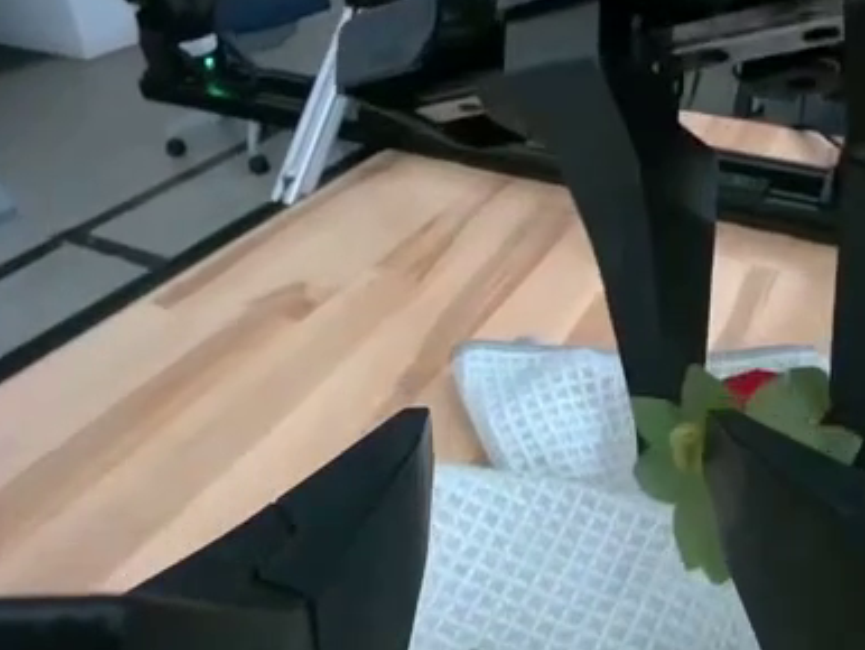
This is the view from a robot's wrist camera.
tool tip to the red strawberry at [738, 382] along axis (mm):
21
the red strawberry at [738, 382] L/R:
right
